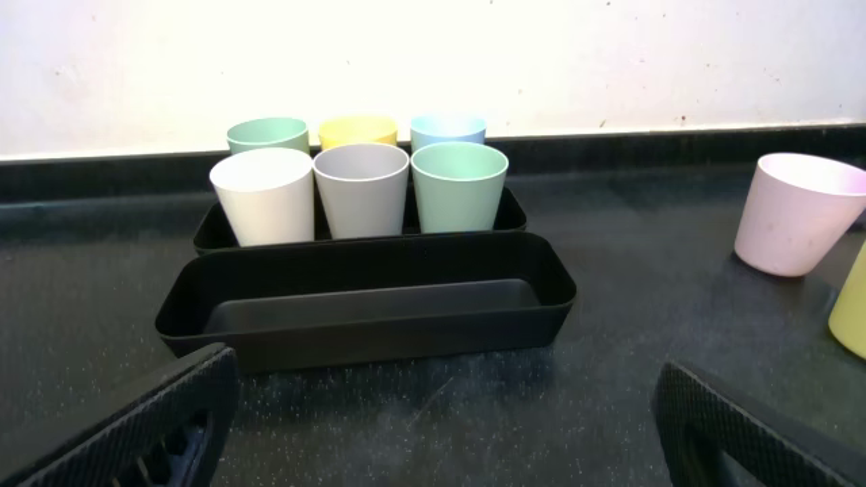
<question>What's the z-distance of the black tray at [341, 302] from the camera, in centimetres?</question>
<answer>32.8 cm</answer>
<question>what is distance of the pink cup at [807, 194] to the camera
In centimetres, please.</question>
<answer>31.6 cm</answer>
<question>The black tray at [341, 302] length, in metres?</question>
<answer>0.258 m</answer>
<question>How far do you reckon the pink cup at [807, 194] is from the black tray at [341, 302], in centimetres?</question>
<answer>35.0 cm</answer>
